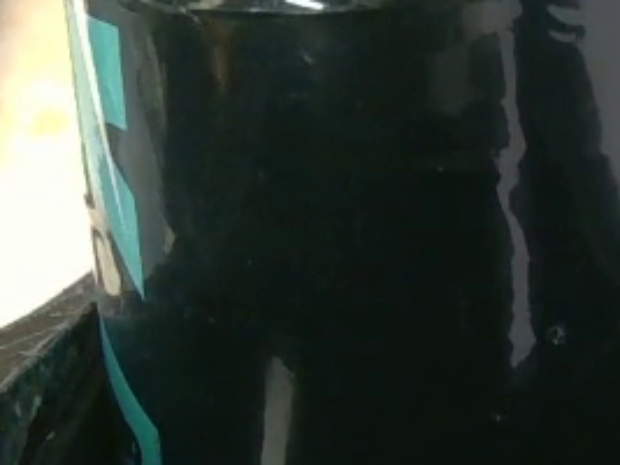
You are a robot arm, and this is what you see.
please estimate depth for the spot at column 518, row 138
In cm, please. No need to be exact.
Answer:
7 cm
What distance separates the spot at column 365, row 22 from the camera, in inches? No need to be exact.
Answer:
3 in
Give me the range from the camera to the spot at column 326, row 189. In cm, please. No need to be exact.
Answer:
8 cm
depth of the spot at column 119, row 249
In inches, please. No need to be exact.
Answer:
4 in
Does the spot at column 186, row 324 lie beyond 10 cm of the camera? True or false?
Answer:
false
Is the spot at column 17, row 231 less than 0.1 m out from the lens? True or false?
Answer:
false
